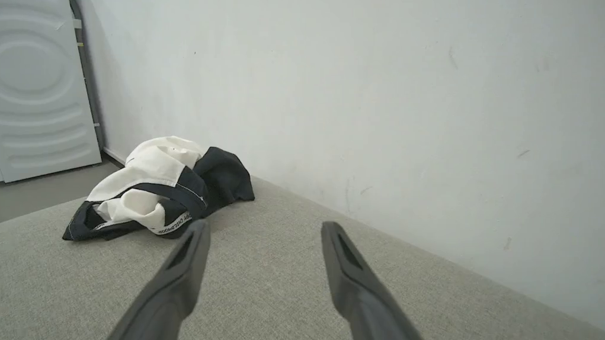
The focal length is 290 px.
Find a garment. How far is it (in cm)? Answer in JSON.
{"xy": [177, 183], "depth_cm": 34.4}
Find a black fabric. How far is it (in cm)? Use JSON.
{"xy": [214, 173], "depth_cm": 40.9}
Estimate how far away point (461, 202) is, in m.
0.422
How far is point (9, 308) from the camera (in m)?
0.255
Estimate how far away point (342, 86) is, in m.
0.507
